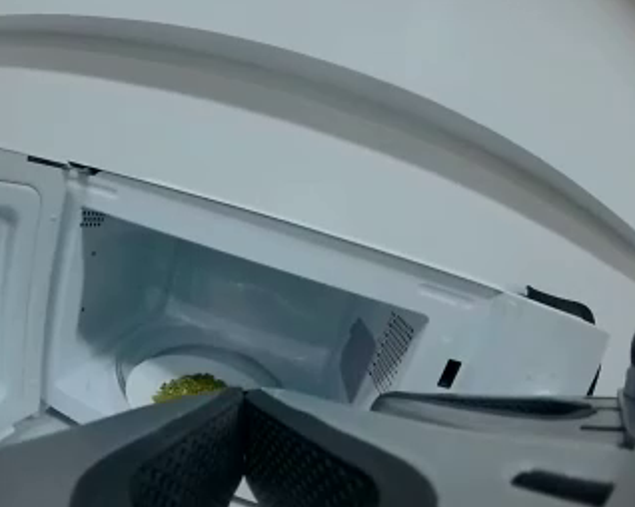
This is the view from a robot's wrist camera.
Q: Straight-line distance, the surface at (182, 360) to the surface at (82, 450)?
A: roughly 11.9 in
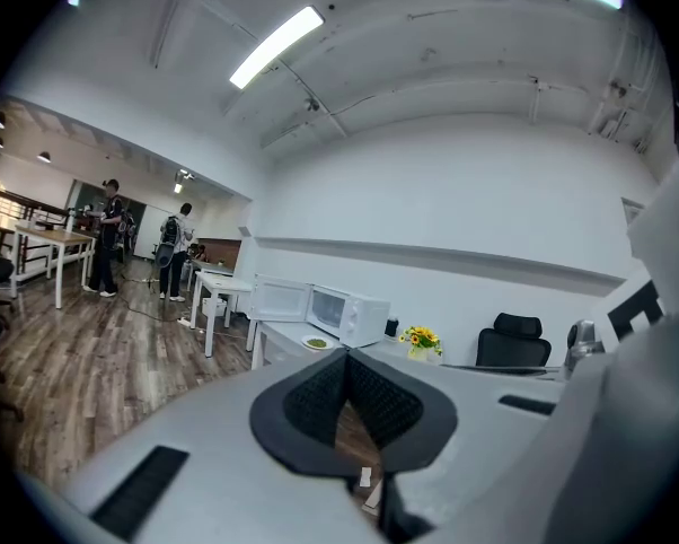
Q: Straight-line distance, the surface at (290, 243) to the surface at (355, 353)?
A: roughly 100.1 in
